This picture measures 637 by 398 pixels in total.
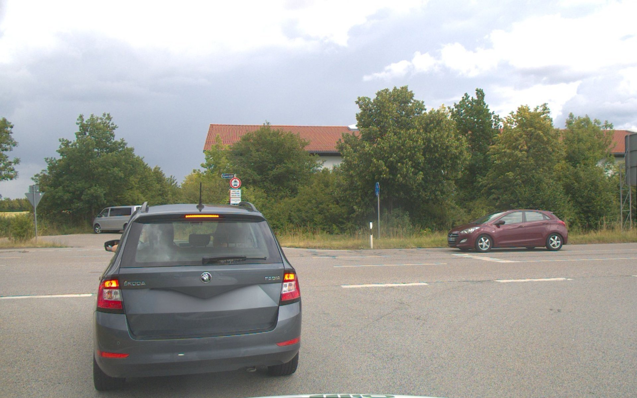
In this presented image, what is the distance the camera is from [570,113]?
40.2 meters

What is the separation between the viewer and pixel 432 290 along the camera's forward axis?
9.16 m

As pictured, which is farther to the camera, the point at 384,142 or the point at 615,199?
the point at 615,199

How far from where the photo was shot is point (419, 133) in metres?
29.3

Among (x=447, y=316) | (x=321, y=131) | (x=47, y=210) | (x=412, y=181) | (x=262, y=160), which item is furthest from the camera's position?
(x=321, y=131)

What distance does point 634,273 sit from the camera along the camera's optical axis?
1097 centimetres

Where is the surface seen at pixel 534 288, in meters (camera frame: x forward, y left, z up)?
(9.25, -3.64, -1.53)

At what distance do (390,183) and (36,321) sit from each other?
24.1 metres

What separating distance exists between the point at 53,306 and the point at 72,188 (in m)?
36.3

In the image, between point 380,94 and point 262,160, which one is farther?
point 262,160

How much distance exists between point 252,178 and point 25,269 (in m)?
21.3

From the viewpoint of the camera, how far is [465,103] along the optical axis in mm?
38494

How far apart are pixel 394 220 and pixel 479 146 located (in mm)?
12540

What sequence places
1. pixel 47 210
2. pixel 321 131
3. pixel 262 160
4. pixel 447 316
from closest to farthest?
1. pixel 447 316
2. pixel 262 160
3. pixel 47 210
4. pixel 321 131

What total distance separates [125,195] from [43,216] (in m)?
8.87

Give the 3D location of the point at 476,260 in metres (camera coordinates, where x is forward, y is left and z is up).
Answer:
(14.95, -4.27, -1.71)

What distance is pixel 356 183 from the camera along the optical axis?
2971 centimetres

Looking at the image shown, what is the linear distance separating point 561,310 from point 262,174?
1268 inches

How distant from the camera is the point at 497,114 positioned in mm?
38900

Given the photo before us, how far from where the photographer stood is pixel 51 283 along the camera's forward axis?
11012 mm

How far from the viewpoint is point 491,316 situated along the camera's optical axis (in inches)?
275

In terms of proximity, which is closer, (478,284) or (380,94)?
(478,284)

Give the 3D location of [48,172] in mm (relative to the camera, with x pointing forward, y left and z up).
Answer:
(43742, 22475, 1767)
